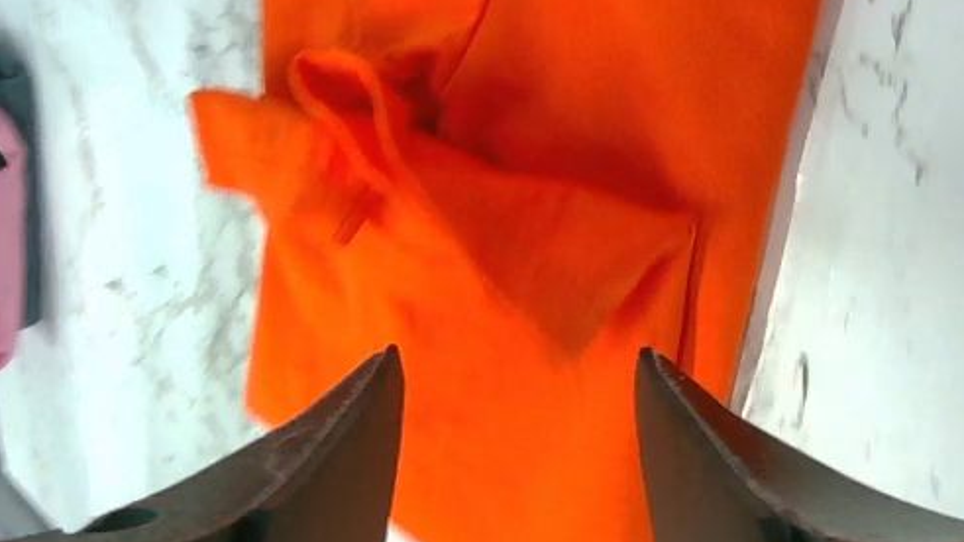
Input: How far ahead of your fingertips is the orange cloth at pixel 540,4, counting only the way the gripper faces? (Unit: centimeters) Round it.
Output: 11 centimeters
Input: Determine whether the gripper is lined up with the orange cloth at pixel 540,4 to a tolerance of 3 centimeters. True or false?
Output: True
